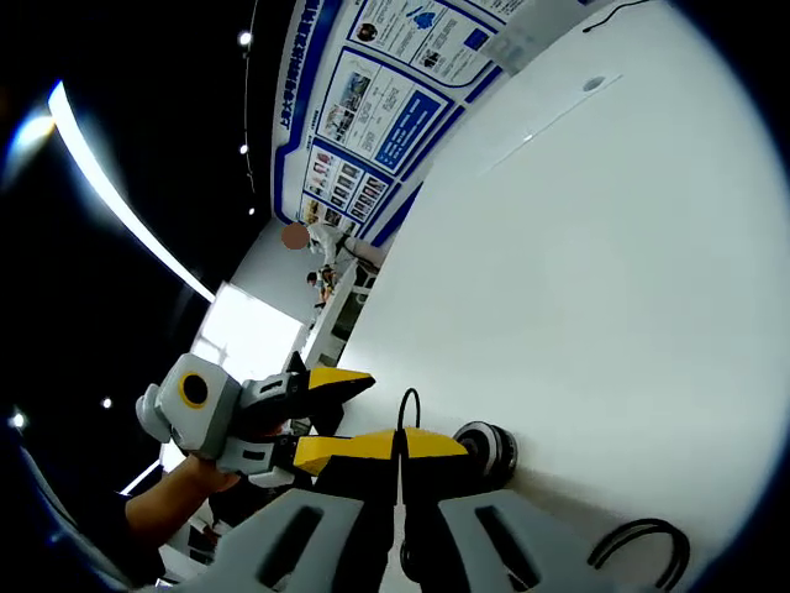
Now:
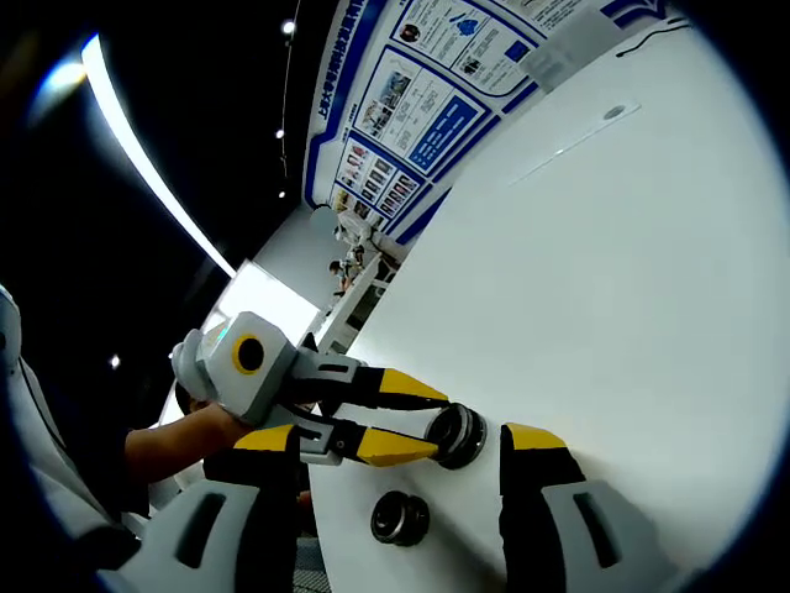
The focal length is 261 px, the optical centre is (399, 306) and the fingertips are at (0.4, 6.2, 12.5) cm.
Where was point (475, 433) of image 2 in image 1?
[506, 448]
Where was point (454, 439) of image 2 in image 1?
[487, 456]
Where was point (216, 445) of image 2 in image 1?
[202, 494]
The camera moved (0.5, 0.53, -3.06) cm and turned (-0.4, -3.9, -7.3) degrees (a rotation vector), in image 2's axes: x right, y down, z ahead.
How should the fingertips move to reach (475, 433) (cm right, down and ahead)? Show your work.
In image 1: (506, 448)
Lens distortion: too large to triangulate
Estimated depth ≈ 13.9 cm
Right of the camera ≈ 4.6 cm
Down from the camera ≈ 7.6 cm
Offset = (right, down, depth) − fingertips = (4.6, 7.6, 13.9) − (0.4, 6.2, 12.5) = (4.2, 1.4, 1.4) cm
Between the fingers? maybe
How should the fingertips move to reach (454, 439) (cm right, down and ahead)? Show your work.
In image 1: (487, 456)
Lens distortion: too large to triangulate
Estimated depth ≈ 13.8 cm
Right of the camera ≈ 3.2 cm
Down from the camera ≈ 7.9 cm
Offset = (right, down, depth) − fingertips = (3.2, 7.9, 13.8) − (0.4, 6.2, 12.5) = (2.8, 1.7, 1.3) cm
Between the fingers? maybe
